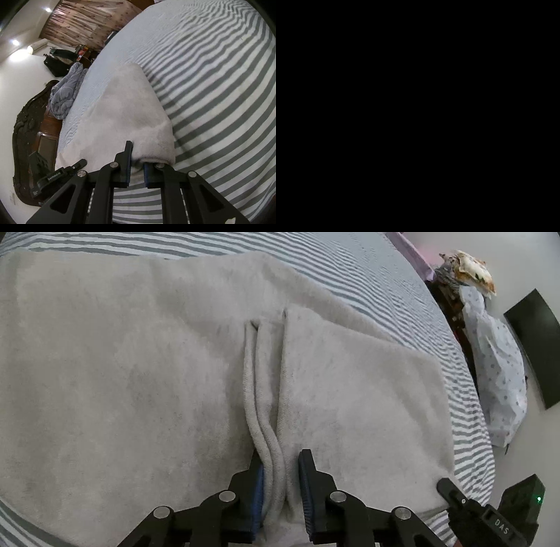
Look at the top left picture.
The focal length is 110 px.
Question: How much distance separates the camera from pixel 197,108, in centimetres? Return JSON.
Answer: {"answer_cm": 11}

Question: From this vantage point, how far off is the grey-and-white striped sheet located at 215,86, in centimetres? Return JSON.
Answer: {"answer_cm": 10}

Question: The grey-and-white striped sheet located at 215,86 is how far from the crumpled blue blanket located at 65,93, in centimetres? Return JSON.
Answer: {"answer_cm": 119}

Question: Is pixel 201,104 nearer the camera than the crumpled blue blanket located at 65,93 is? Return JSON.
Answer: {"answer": true}

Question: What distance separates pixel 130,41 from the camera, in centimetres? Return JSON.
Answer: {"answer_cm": 38}

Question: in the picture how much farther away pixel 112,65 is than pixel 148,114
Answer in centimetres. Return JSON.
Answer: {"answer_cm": 27}

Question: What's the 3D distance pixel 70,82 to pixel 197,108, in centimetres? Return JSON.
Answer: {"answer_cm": 129}

